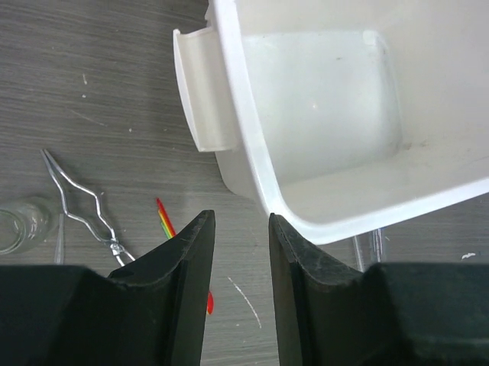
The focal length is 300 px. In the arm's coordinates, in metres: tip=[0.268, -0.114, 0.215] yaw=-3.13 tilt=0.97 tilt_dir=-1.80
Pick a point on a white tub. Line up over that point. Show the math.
White tub: pixel (340, 112)
Going straight down, the gripper lands at: (183, 207)
Gap right in the picture ≈ 0.206 m
Gap up in the picture ≈ 0.129 m
Picture right, in the arm's axes = (cos(yaw), sin(yaw)) = (cos(-3.13), sin(-3.13)) = (-1.000, -0.012)
Picture up, in the arm's axes = (-sin(yaw), cos(yaw)) = (0.012, -1.000)
Move = gap right * picture right + gap up * picture up = 0.206 * (-1.000, -0.012) + 0.129 * (0.012, -1.000) = (-0.204, -0.131) m
New position = tip + move = (0.268, -0.114) + (-0.204, -0.131) = (0.064, -0.245) m
Length of the move = sqrt((-0.204)^2 + (-0.131)^2) = 0.242 m
Already lined up (within 0.02 m)? 0.242 >= 0.02, so no
